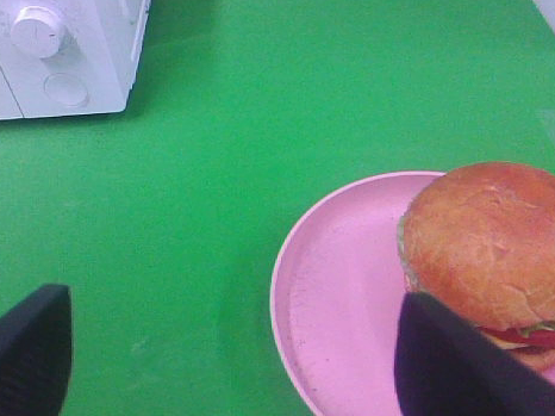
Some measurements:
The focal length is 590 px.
Identify whether the burger is left or right of the gripper in the image.
A. right
B. left
A
Which way, and how far, should the hand shift sideways to be centered on the pink plate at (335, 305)?
A. left 6.7 cm
B. right 6.7 cm
B
What's the z-distance of the burger from the camera?
A. 29.9 cm
B. 60.8 cm
A
How much does the wrist need to advance for the fingertips to be even with the pink plate?
A. 39.9 cm
B. 69.6 cm
C. 13.0 cm
D. 22.8 cm
D
